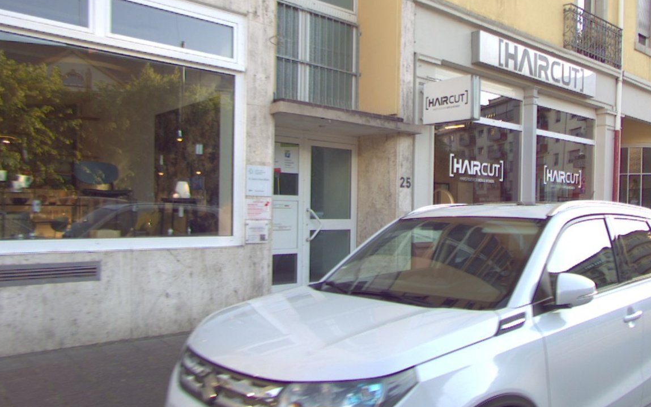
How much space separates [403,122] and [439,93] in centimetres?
82

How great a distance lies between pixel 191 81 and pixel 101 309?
354cm

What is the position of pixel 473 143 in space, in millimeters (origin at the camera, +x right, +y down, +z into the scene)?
(4485, -1761, 16903)

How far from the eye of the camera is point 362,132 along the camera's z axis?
8718mm

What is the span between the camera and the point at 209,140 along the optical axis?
24.6 feet

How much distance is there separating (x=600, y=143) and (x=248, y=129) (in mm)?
9173

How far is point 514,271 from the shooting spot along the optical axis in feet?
16.2

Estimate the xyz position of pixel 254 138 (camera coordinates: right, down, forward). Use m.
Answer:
(-0.84, -0.73, 6.69)

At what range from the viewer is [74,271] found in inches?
214

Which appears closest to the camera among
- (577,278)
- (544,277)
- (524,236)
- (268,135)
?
(524,236)

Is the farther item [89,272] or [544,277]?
[89,272]

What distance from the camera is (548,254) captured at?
2817mm

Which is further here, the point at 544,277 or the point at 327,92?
the point at 327,92

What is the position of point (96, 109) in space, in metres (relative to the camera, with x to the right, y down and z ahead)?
(-4.49, -1.78, 11.27)

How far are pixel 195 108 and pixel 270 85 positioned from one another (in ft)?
4.99

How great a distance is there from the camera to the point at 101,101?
1107 cm

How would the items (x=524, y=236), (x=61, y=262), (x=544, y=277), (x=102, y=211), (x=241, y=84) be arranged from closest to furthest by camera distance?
(x=524, y=236) → (x=544, y=277) → (x=61, y=262) → (x=241, y=84) → (x=102, y=211)

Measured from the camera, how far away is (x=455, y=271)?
4.35m

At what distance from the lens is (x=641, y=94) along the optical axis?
13.2 metres

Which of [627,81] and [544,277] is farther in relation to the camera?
[627,81]

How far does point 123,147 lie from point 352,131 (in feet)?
13.8

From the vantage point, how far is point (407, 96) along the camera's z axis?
8.28m

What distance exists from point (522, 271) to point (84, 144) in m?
9.95
